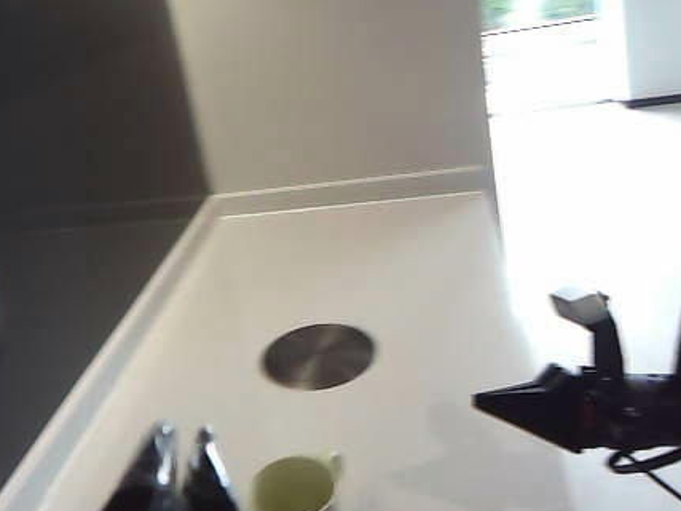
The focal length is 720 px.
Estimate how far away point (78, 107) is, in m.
1.078
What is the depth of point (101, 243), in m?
1.097
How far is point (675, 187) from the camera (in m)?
2.960
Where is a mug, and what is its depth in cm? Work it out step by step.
Position in the image: (294, 489)
Opposite edges: (252, 499), (334, 499)
Size in the image = 334 - 252 = 82 px
Physical size ≈ 7.6 cm
Distance = focal length * physical size / size in the image = 720 * 7.6 / 82 = 66.7 cm
